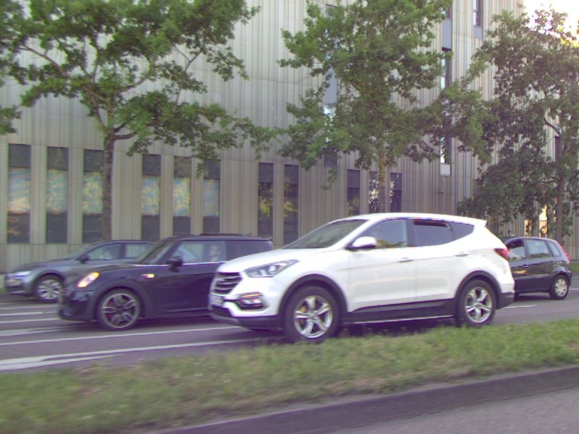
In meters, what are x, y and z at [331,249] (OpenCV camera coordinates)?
(0.54, 0.40, 7.51)

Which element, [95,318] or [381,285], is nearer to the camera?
[381,285]

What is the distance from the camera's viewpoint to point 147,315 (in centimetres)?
1033

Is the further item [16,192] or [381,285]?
[16,192]

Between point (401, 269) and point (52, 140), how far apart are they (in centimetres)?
2005

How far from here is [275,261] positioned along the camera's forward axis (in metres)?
7.31

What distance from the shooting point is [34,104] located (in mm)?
24361

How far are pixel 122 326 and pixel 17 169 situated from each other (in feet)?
56.9

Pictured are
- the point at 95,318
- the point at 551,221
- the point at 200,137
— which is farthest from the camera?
the point at 551,221

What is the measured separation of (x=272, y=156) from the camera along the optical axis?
28.3 m

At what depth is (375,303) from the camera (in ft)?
25.3

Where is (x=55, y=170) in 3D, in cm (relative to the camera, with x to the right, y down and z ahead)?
(-913, -176, 2481)

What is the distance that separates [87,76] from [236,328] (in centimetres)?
1353

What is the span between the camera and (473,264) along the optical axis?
27.8 feet

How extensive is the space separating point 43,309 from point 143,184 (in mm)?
14702

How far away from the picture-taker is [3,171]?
23869 millimetres

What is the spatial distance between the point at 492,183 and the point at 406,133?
5.16 m

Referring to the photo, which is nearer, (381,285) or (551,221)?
(381,285)

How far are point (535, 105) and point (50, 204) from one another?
20.4 metres

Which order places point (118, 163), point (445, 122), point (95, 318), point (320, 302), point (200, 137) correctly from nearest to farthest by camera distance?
1. point (320, 302)
2. point (95, 318)
3. point (200, 137)
4. point (445, 122)
5. point (118, 163)

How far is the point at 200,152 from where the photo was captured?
72.1 feet

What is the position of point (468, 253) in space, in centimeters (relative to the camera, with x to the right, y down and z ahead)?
(263, 52, 844)

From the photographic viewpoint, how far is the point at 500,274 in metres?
8.72
